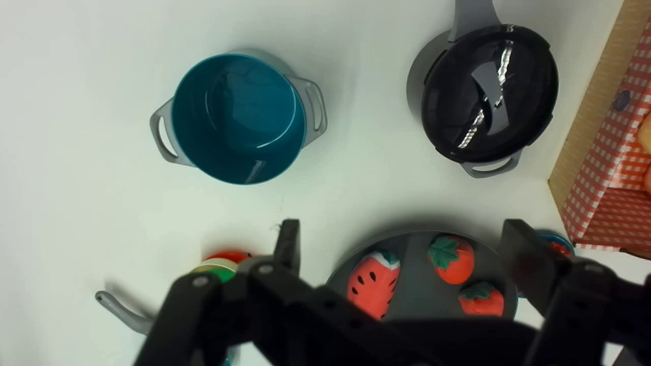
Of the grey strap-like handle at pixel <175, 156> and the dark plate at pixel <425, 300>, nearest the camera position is the grey strap-like handle.
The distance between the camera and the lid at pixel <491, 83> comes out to 11.4 inches.
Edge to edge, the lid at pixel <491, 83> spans 4.4 inches.
